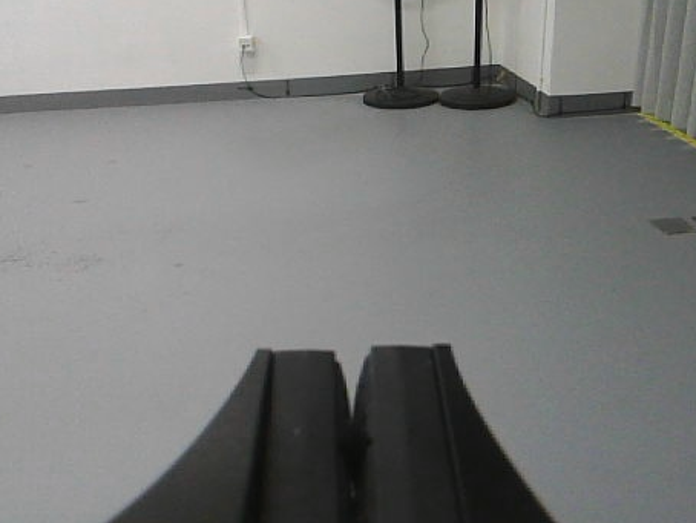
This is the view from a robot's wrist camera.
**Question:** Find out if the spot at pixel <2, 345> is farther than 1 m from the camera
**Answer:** Yep.

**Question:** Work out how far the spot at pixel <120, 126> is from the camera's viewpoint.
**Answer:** Approximately 3.70 m.

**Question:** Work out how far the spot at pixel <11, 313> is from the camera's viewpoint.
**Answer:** Approximately 2.06 m.

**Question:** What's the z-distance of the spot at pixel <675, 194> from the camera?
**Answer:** Approximately 2.58 m.

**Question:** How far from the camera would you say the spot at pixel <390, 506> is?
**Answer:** Approximately 0.10 m.

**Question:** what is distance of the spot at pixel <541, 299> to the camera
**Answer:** Approximately 1.99 m.

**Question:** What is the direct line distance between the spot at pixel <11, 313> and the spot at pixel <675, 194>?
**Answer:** Approximately 2.10 m.

